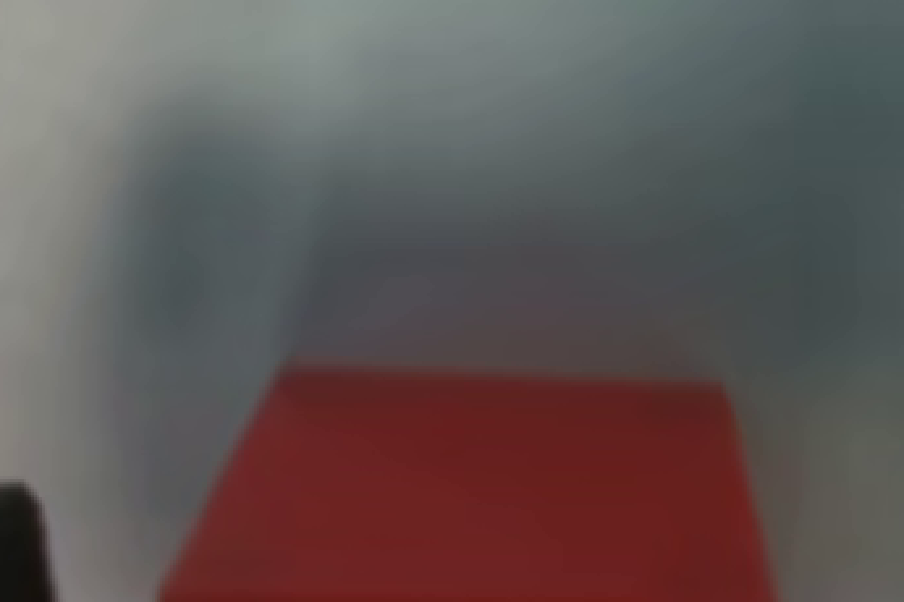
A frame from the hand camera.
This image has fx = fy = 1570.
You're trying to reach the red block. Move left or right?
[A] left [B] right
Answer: A
